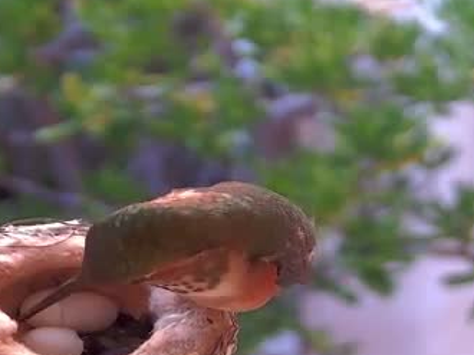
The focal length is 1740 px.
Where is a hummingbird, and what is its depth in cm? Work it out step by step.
Location: (200, 247)
Endpoints: (19, 316), (315, 239)
Size in the image = √((315 − 19)² + (316 − 239)²) = 306 px
Real size ≈ 3.7 cm
Distance = focal length × real size ÷ size in the image = 1740 × 3.7 ÷ 306 = 21.0 cm
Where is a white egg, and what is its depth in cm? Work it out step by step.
Location: (75, 311)
Endpoints: (22, 309), (118, 314)
Size in the image = √((118 − 22)² + (314 − 309)²) = 96 px
Real size ≈ 1.2 cm
Distance = focal length × real size ÷ size in the image = 1740 × 1.2 ÷ 96 = 21.8 cm
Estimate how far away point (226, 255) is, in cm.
21.2
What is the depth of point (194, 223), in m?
0.209
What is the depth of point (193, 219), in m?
0.209
